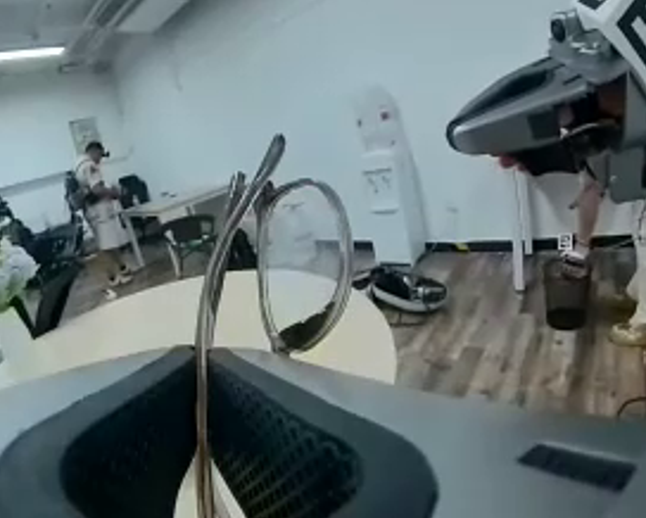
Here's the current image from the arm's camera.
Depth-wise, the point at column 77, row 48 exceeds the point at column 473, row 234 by 61 centimeters.
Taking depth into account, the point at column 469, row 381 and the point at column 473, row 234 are 134 centimeters apart.
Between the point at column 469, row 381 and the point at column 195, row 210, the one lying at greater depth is the point at column 195, row 210.
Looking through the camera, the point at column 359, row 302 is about 84 centimeters away.
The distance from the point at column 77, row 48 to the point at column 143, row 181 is 216 centimeters.
